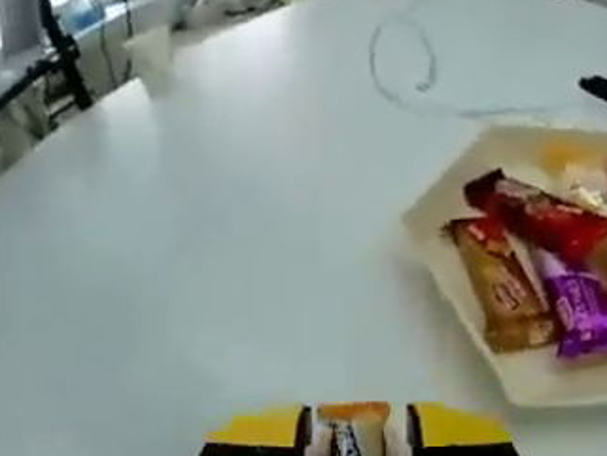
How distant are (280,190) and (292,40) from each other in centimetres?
37.1

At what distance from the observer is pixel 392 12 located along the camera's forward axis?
0.601m

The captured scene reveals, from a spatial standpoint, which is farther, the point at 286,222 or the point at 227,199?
the point at 227,199

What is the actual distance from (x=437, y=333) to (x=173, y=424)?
14.3 centimetres

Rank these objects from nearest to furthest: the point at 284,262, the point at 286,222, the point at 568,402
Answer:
1. the point at 568,402
2. the point at 284,262
3. the point at 286,222

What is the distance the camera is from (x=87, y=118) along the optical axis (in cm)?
54.8

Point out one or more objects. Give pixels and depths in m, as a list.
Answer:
- white bench (184,262): 0.264 m
- container (441,258): 0.188 m
- orange-wrapped snack (354,455): 0.099 m

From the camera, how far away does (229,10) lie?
160.94 inches

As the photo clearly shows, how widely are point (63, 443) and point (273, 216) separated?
8.15 inches

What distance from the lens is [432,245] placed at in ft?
0.640

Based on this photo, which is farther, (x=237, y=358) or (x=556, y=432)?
(x=237, y=358)

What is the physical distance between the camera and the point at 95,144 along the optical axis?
1.498ft

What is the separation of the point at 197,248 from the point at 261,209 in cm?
5.4

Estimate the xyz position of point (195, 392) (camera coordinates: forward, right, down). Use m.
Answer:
(0.193, -0.058, 0.085)

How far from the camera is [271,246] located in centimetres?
25.7

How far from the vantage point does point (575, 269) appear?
0.162 meters

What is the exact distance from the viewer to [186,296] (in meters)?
0.242

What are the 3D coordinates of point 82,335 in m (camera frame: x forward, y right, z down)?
(0.236, -0.153, 0.072)
